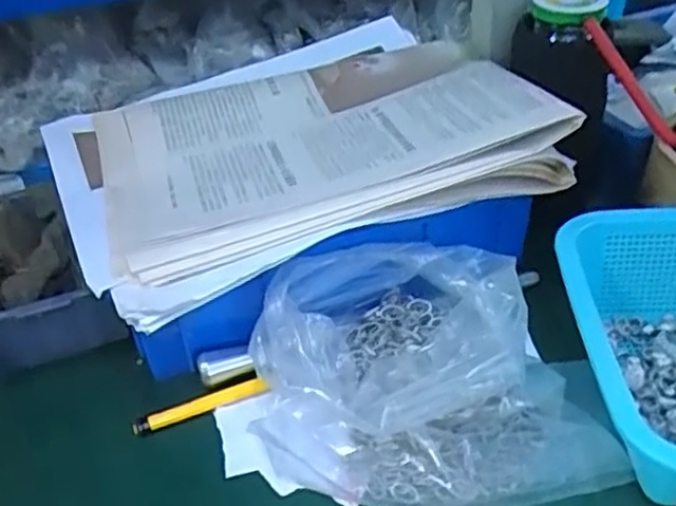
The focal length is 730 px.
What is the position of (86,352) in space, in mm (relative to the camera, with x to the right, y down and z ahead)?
(-172, 68, 494)

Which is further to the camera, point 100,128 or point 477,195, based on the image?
point 100,128

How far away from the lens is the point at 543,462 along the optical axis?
1.282 ft

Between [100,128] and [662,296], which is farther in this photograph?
[100,128]

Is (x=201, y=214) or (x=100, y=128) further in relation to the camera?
(x=100, y=128)

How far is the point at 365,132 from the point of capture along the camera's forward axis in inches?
18.48

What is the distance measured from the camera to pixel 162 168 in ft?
1.574

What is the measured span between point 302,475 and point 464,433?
3.62 inches

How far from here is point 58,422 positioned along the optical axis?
1.518 feet

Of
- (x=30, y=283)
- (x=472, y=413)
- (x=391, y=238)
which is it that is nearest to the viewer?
(x=472, y=413)

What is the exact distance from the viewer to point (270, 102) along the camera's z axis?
1.713 feet

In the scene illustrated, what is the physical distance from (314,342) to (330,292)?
32 mm

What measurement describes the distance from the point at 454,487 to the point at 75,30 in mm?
2568

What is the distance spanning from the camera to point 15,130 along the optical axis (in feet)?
7.788

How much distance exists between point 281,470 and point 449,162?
0.643 feet

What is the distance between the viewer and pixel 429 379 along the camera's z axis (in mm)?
368

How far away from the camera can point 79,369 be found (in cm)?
48.6

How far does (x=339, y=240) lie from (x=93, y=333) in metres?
0.186

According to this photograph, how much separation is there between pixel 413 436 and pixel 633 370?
14.1cm

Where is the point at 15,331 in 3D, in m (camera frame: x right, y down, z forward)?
(-0.210, 0.051, 0.470)

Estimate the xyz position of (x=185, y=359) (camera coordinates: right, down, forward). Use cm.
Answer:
(-10.2, 7.1, 48.3)

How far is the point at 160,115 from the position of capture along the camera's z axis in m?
0.535

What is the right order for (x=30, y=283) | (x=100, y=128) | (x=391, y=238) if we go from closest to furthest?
1. (x=391, y=238)
2. (x=30, y=283)
3. (x=100, y=128)
